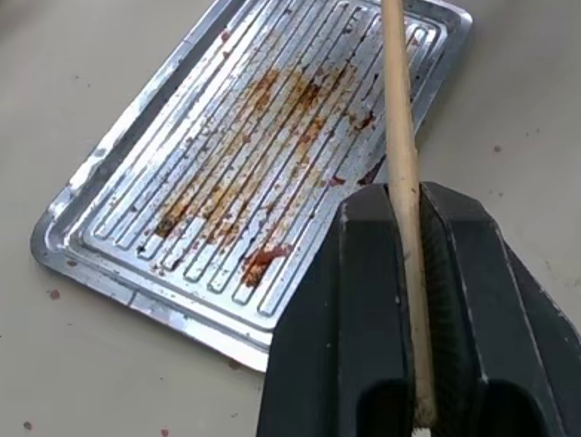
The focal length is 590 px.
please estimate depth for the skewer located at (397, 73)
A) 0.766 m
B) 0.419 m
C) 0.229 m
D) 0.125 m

D

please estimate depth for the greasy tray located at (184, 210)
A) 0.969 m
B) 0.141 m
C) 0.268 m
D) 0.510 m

C

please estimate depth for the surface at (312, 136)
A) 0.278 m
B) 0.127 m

A

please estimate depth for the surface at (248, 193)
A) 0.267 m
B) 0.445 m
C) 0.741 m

A

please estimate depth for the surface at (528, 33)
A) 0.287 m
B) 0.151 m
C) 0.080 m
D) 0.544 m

A

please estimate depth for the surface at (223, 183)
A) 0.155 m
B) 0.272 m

B

